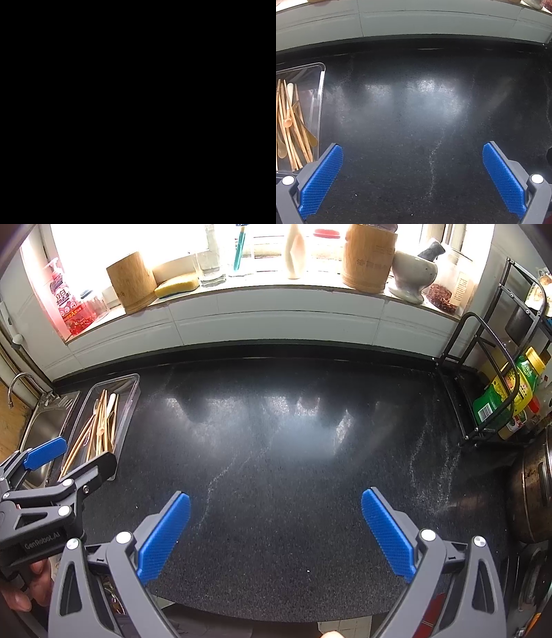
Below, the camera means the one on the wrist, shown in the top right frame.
closer one (the spot at (x=471, y=158), the spot at (x=398, y=57)): The spot at (x=471, y=158).
distance camera to the spot at (x=413, y=95): 37.8 cm.
front-most of the spot at (x=496, y=10), the spot at (x=504, y=178): The spot at (x=504, y=178).
line length the spot at (x=382, y=68) to the spot at (x=471, y=158): 29.1 cm.
distance camera to the spot at (x=489, y=99): 38.7 cm.
the spot at (x=382, y=68) distance from viewpoint: 41.0 cm.
line length the spot at (x=489, y=99) to the spot at (x=504, y=178): 34.0 cm.
